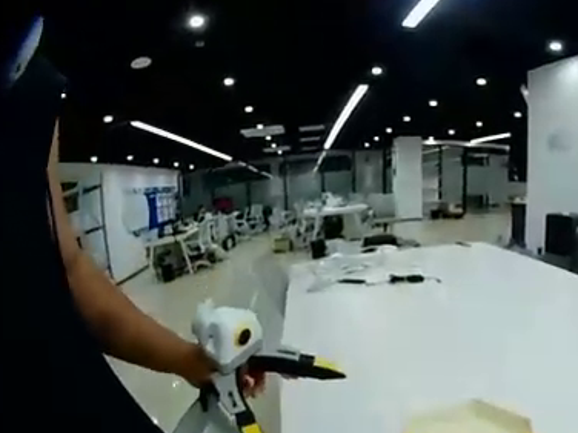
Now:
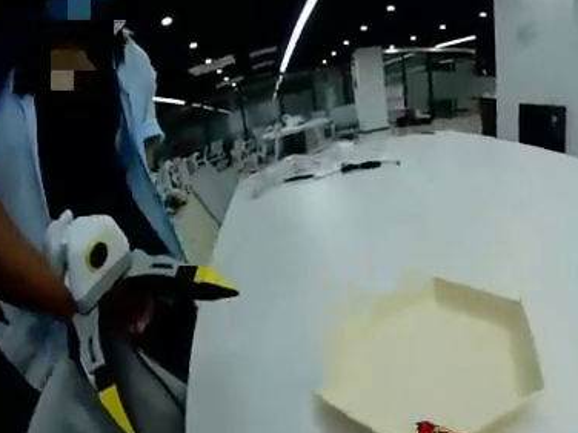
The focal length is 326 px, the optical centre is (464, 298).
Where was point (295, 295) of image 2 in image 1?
[367, 396]
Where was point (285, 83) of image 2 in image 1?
[327, 159]
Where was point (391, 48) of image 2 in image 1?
[430, 139]
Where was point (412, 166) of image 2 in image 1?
[450, 282]
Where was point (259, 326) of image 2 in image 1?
[340, 415]
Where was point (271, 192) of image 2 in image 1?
[326, 290]
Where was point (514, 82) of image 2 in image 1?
[543, 191]
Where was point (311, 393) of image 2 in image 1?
out of view
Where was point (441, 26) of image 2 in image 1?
[478, 123]
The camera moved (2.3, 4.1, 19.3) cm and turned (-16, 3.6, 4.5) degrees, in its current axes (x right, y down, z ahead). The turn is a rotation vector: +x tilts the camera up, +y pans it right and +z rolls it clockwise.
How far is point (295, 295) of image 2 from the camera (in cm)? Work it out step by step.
Match in image 1: (367, 396)
Lens distortion: too large to triangulate
Estimated depth ≈ 42.3 cm
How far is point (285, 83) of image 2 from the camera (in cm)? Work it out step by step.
Match in image 1: (327, 159)
Lens distortion: too large to triangulate
Estimated depth ≈ 430.7 cm
